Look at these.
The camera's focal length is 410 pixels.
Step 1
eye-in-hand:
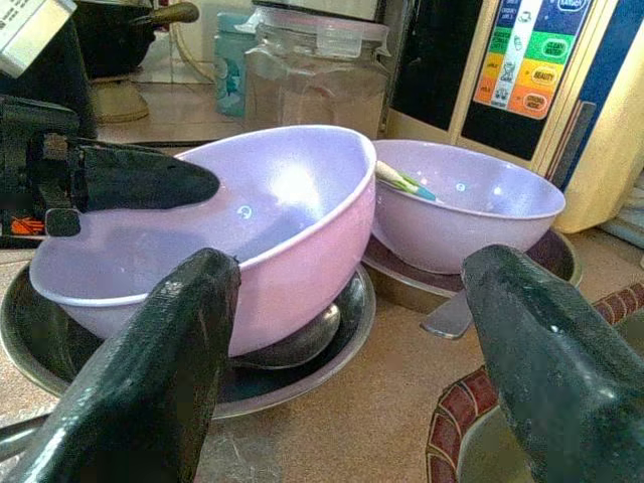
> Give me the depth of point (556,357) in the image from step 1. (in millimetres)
Roughly 62 millimeters.
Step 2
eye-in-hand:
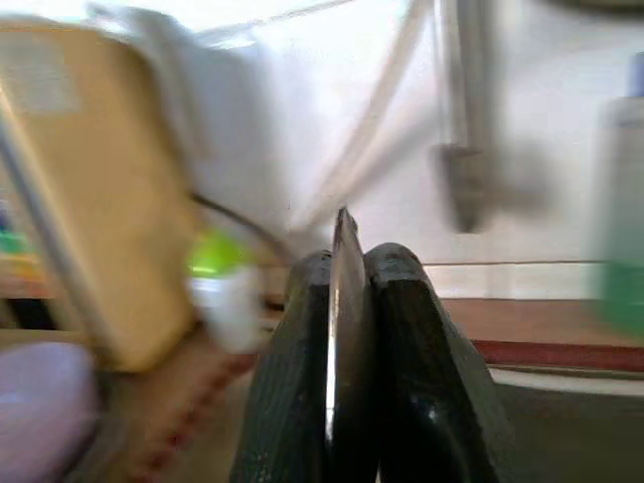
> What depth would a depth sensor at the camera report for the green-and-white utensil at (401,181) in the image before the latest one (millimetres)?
Roughly 231 millimeters.
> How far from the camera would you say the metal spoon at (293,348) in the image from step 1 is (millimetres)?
Roughly 192 millimeters.
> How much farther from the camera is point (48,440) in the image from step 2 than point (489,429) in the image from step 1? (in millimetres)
49 millimeters.
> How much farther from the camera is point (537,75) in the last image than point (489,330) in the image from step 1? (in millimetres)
217 millimeters.
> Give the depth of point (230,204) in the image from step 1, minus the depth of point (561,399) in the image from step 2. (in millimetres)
-43 millimeters.
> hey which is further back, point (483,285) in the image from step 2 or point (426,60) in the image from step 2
Point (483,285) in the image from step 2.
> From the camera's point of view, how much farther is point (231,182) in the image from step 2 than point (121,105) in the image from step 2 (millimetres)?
Roughly 84 millimeters.
